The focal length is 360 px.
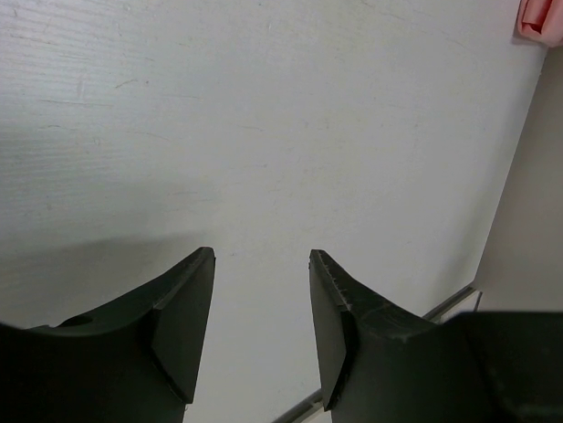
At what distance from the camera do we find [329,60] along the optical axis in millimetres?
253

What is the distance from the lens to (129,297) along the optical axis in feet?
0.301

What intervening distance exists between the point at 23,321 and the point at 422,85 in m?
0.363

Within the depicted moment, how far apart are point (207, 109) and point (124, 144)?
5.0cm

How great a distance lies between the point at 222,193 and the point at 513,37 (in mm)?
473

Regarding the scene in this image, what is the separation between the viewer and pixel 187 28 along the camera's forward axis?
17.7 centimetres

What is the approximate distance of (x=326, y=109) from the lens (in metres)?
0.266

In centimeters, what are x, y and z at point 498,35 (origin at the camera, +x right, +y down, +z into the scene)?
(26.3, -21.3, 43.8)

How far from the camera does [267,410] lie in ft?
1.120

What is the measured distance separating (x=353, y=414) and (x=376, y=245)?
0.321 meters

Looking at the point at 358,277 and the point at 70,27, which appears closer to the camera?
the point at 70,27

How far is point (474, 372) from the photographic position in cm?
3.3

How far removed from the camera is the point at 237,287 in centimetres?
25.9

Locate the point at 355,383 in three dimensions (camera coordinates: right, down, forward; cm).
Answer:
(1.4, 3.2, 6.6)

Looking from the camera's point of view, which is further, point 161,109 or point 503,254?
point 503,254

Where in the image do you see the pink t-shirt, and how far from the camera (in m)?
(545,16), 0.471 m

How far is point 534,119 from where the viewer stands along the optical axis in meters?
0.635

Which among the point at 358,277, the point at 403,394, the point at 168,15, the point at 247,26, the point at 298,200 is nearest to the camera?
the point at 403,394
